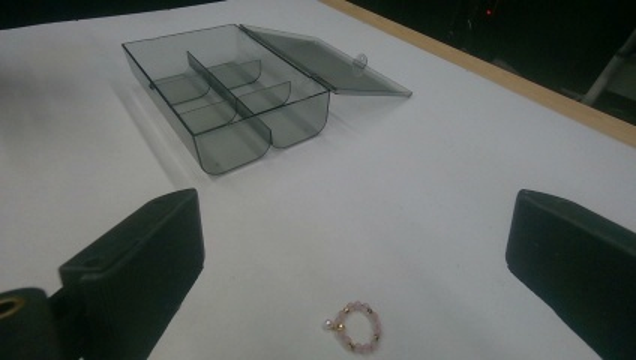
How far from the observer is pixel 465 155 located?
0.995ft

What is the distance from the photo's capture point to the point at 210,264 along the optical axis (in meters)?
0.206

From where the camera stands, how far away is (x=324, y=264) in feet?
0.692

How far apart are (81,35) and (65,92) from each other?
15.6 cm

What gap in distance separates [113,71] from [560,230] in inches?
17.34

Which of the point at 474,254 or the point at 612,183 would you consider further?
the point at 612,183

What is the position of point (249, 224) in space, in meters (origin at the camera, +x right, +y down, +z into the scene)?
(-0.048, 0.031, 0.231)

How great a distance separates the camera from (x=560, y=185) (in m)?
0.282

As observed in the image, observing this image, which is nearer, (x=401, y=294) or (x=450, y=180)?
(x=401, y=294)

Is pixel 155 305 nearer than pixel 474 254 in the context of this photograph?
Yes

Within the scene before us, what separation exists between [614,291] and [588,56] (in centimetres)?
179.3

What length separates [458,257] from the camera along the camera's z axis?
0.221m

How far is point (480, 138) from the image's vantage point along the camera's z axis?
1.064 feet

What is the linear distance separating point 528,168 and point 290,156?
21.6 cm

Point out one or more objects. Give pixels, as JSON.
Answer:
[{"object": "bead ring", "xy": [356, 327]}]

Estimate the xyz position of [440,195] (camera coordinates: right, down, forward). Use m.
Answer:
(0.099, 0.013, 0.262)

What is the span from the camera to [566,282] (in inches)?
2.83

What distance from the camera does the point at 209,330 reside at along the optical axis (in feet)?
0.579
